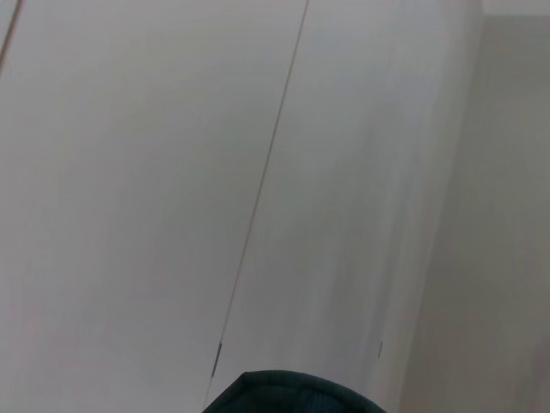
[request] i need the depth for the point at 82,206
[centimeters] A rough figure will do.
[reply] 45 cm.
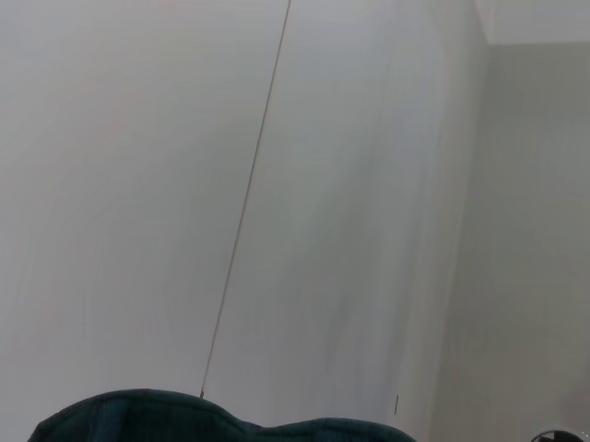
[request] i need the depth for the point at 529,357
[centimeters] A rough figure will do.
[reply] 146 cm.
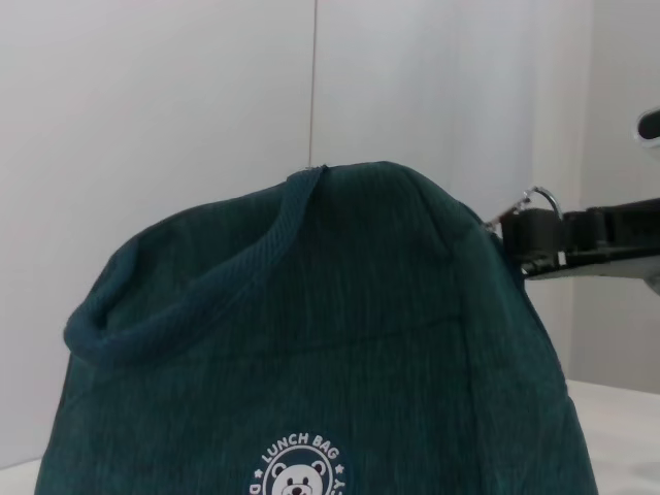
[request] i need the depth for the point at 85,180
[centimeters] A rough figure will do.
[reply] 48 cm.
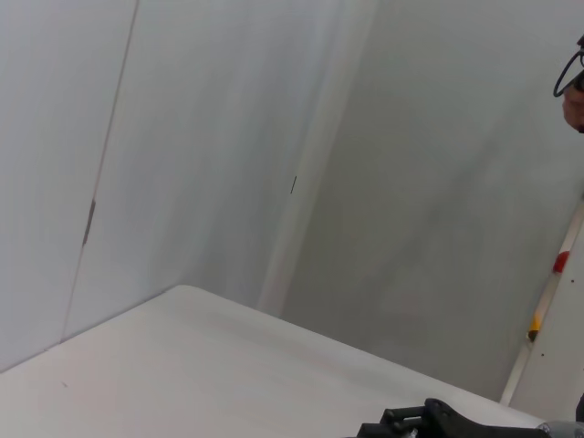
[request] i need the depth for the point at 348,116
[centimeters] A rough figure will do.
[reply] 149 cm.
